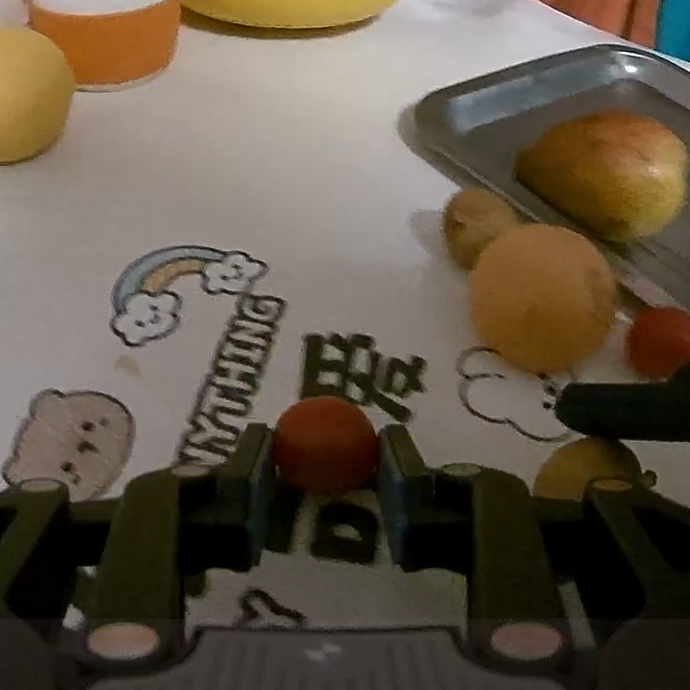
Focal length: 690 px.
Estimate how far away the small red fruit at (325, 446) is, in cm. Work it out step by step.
True size ≈ 2.3 cm
Edges: (325, 396), (325, 495)
Size in the image = 495 − 396 = 99 px
Depth = focal length × true size / size in the image = 690 × 2.3 / 99 = 16.0 cm
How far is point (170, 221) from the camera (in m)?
0.25
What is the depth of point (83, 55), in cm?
30.8
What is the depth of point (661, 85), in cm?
37.1
